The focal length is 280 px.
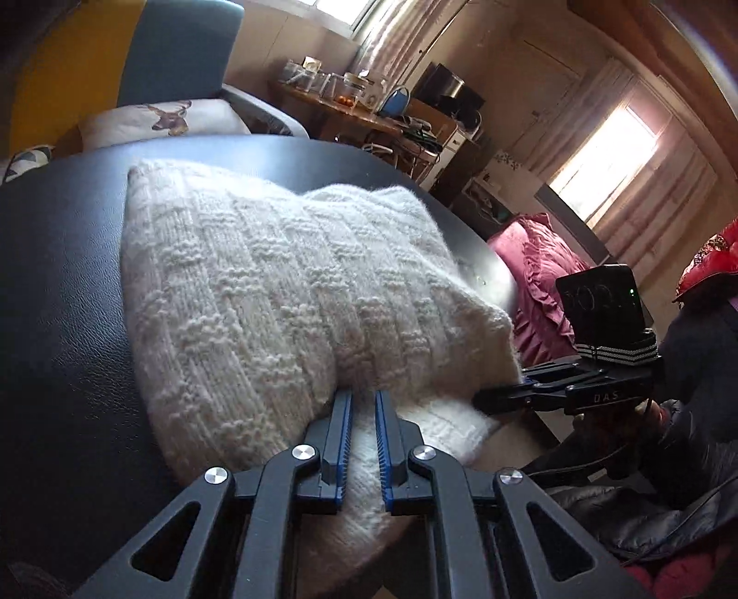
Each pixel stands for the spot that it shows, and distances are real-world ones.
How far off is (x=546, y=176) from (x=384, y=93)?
1.973 meters

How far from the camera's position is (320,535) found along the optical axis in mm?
77

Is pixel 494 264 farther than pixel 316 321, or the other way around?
pixel 494 264

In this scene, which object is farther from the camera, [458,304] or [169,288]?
[458,304]

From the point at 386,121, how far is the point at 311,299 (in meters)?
1.558

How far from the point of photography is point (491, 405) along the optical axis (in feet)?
0.556

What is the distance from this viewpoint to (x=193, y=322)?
8.5 cm

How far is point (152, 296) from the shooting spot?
80 mm

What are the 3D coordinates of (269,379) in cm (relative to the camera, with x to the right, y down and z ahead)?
(-3.3, 2.1, 9.4)

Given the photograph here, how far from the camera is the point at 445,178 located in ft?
8.325

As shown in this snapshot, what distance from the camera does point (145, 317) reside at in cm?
7.8

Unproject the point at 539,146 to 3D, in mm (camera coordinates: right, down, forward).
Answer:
(1783, -1763, 2054)

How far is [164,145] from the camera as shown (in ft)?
0.899

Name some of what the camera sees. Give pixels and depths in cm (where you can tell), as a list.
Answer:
- wooden side table [351,111]: 97.5 cm
- black bench [68,299]
- yellow wall panel [68,69]
- cream knitted sweater [276,285]: 10.6 cm

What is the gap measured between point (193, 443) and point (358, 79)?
1535mm

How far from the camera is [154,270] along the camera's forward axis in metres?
0.082

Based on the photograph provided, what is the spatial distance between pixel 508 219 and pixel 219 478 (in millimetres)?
2908

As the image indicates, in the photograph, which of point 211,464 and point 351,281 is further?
point 351,281
